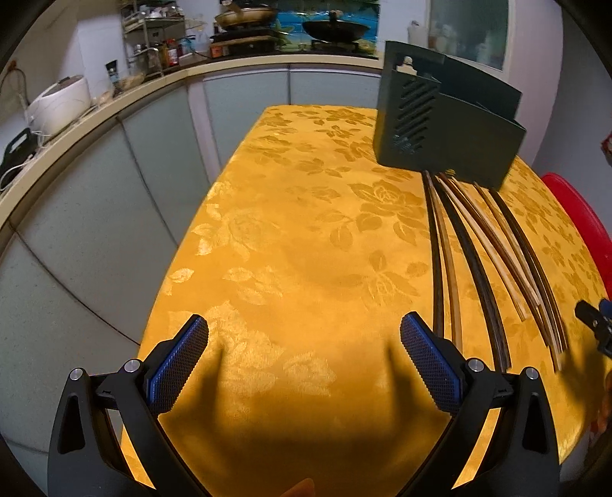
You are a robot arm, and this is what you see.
Work out how far the chopsticks at (495,260) is from the holder at (443,114). [cm]
17.3cm
how far away is the holder at (443,114) from the camera in this shot
[cm]
I'd say 20.5cm.
Measure how far pixel (303,291) and pixel (239,251) are from each other. [cm]
Best guess: 6.3cm.
